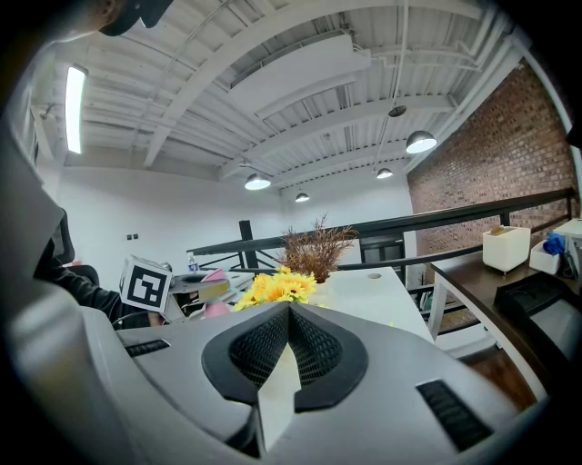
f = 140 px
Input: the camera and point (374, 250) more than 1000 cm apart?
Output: no
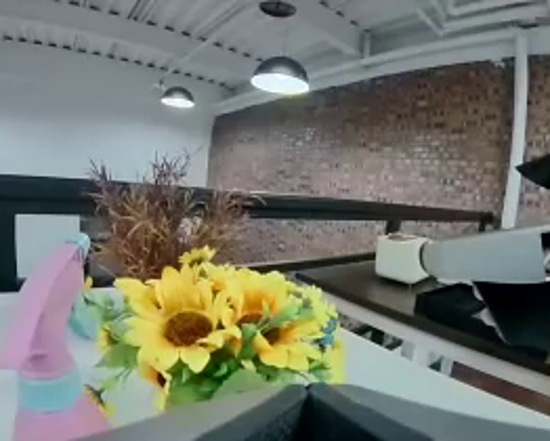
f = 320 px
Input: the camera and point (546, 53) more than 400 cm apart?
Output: no
